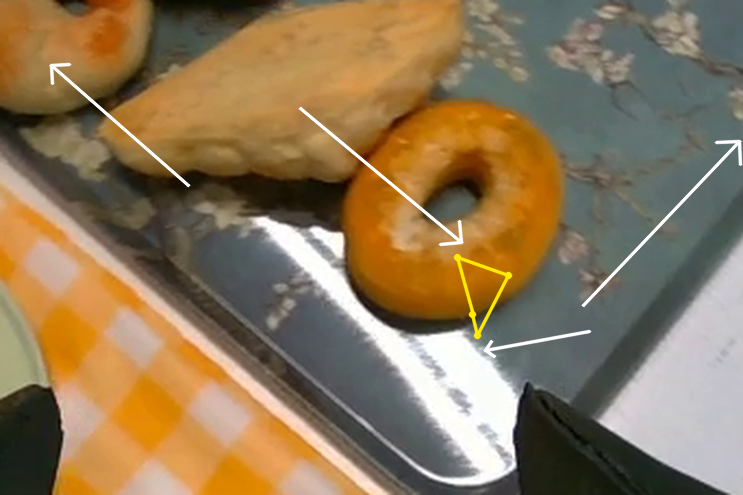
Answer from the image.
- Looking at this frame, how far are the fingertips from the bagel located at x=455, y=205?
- roughly 25.1 centimetres
